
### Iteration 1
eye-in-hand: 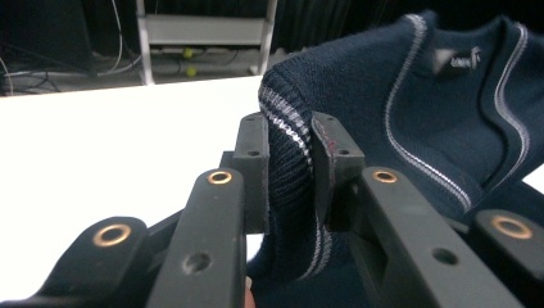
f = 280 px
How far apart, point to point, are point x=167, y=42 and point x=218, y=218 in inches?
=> 66.7 inches

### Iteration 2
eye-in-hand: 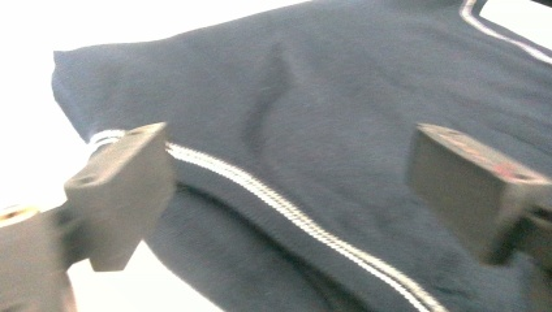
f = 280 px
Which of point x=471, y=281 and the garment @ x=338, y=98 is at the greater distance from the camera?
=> the garment @ x=338, y=98
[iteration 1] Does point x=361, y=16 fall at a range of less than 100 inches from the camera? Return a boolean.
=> true
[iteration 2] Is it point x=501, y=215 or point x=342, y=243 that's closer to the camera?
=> point x=501, y=215

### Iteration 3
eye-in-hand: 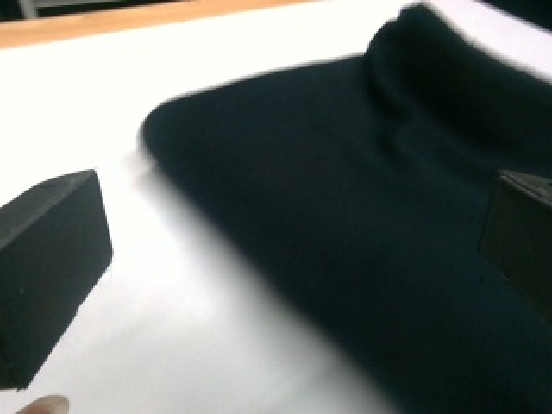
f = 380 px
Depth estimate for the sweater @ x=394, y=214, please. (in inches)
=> 7.9 inches
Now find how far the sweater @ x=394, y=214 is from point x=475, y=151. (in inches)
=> 3.6 inches
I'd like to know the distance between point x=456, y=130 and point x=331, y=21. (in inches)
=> 8.8 inches
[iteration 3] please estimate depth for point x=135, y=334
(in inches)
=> 5.7 inches
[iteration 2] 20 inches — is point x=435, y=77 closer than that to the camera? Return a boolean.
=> true
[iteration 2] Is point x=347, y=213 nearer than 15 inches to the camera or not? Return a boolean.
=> true
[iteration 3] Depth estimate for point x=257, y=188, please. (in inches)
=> 7.8 inches
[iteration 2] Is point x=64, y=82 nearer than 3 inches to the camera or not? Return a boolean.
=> false
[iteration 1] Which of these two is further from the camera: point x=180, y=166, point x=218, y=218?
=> point x=180, y=166
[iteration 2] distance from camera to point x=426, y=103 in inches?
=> 9.2 inches
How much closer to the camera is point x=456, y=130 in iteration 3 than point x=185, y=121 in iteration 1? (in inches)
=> 4.1 inches
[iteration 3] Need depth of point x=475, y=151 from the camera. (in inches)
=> 9.7 inches
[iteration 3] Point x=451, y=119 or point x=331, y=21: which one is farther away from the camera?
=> point x=331, y=21
